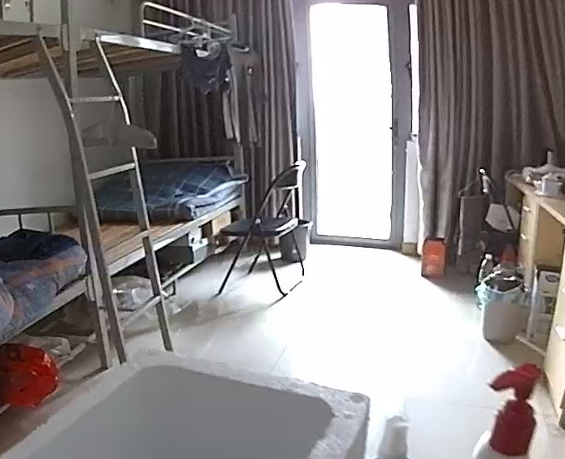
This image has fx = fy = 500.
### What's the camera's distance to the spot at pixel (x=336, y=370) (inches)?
~83.4 inches

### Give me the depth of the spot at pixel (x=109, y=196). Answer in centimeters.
~327.8 centimeters

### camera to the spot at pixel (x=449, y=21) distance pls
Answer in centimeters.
~330.6 centimeters

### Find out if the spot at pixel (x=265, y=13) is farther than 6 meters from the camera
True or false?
False

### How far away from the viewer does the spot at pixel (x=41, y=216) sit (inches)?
~107.7 inches

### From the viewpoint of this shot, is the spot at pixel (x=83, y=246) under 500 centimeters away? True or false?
True

